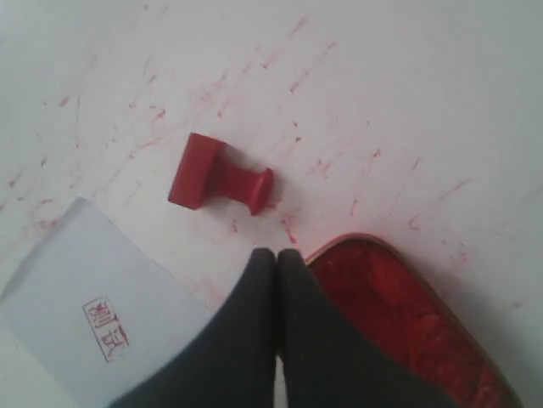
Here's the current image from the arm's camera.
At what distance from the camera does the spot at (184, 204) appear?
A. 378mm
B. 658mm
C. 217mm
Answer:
C.
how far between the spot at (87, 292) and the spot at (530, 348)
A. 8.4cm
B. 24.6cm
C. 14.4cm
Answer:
B.
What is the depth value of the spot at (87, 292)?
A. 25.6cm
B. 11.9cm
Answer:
A.
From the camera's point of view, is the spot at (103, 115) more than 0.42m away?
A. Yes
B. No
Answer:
B.
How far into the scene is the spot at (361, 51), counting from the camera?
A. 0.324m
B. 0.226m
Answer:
B.
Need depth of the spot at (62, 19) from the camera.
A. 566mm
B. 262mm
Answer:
B.
